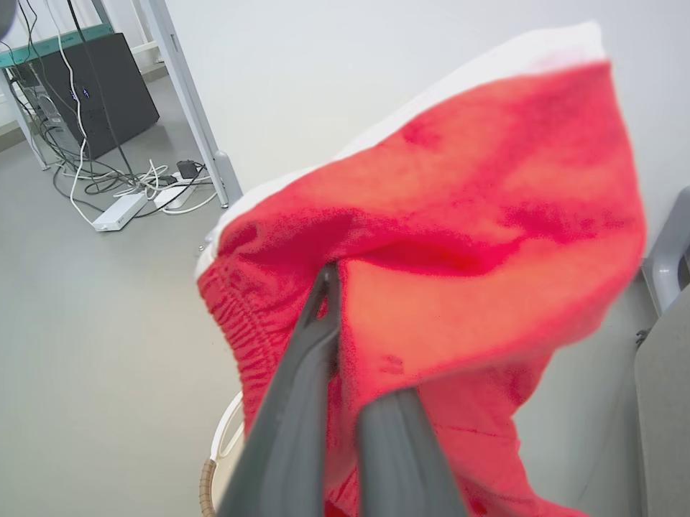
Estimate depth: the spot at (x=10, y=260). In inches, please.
42.3 inches

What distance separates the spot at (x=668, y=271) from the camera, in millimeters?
605 millimeters

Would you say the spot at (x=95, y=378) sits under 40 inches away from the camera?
yes

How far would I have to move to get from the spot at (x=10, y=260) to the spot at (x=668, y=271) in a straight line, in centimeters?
170.3 centimeters

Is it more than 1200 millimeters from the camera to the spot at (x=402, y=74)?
no

